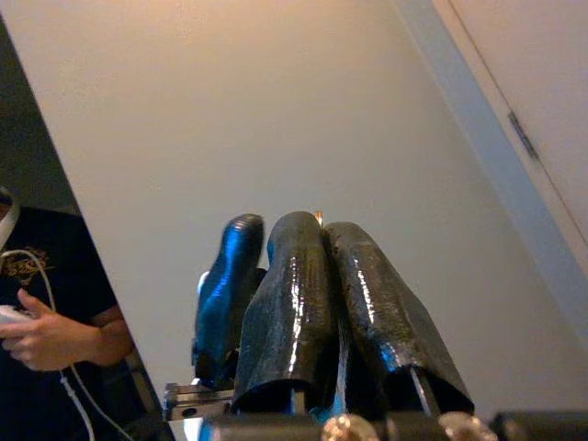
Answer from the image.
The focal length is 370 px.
What is the distance between the camera and the point at (79,412)? In inches, please. Reply in plain English.

Along the camera's viewing axis, the point at (79,412) is 29.5 inches out.

The point at (321,299) and the point at (180,37): how much farther off is the second one? In inches, please. Reply in plain English.

Depth-wise, the point at (180,37) exceeds the point at (321,299) by 29.6 inches.

Is the point at (478,245) in excess of 70 inches from the lens?

No.

Not the pixel distance, the real one: how far is the point at (79,412) from the point at (401,32)? In inches, please. Reply in plain English.

The estimated distance from the point at (401,32) to the point at (79,412) is 45.2 inches.

please estimate depth for the point at (325,32)
In inches, please. Reply in plain English.

The distance between the lens and the point at (325,32) is 35.3 inches.

The point at (257,42) — depth? In inches, please. Reply in plain English.

The picture puts the point at (257,42) at a depth of 33.5 inches.

What's the camera's distance to the point at (401,32)? In inches, please. Reply in plain English.

From the lens, the point at (401,32) is about 37.6 inches away.

